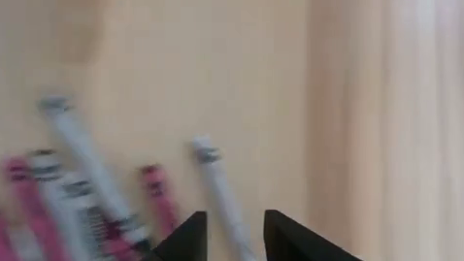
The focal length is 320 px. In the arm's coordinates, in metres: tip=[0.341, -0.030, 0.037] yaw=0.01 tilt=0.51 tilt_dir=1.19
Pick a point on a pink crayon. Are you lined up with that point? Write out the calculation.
Pink crayon: at (154, 175)
Going straight down, the gripper lands at: (212, 216)
Offset right in the picture ≈ -0.029 m
Offset up in the picture ≈ 0.018 m
Picture right, in the arm's axes = (cos(yaw), sin(yaw)) = (cos(0.01), sin(0.01)) = (1.000, 0.010)
Picture up, in the arm's axes = (-sin(yaw), cos(yaw)) = (-0.010, 1.000)
Move = offset right * picture right + offset up * picture up = -0.029 * (1.000, 0.010) + 0.018 * (-0.010, 1.000) = (-0.029, 0.018) m
Goal = tip + move = (0.341, -0.030) + (-0.029, 0.018) = (0.312, -0.012) m
Length of the move = sqrt((-0.029)^2 + 0.018^2) = 0.034 m
Lined up (within 0.02 m)? 0.034 >= 0.02, so no
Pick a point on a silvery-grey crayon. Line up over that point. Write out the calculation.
Silvery-grey crayon: at (208, 155)
Going straight down, the gripper lands at: (212, 216)
Offset right in the picture ≈ -0.003 m
Offset up in the picture ≈ 0.029 m
Picture right, in the arm's axes = (cos(yaw), sin(yaw)) = (cos(0.01), sin(0.01)) = (1.000, 0.010)
Picture up, in the arm's axes = (-sin(yaw), cos(yaw)) = (-0.010, 1.000)
Move = offset right * picture right + offset up * picture up = -0.003 * (1.000, 0.010) + 0.029 * (-0.010, 1.000) = (-0.003, 0.029) m
Goal = tip + move = (0.341, -0.030) + (-0.003, 0.029) = (0.338, -0.001) m
Length of the move = sqrt((-0.003)^2 + 0.029^2) = 0.029 m
Lined up to begin with (within 0.02 m)? 0.029 >= 0.02, so no
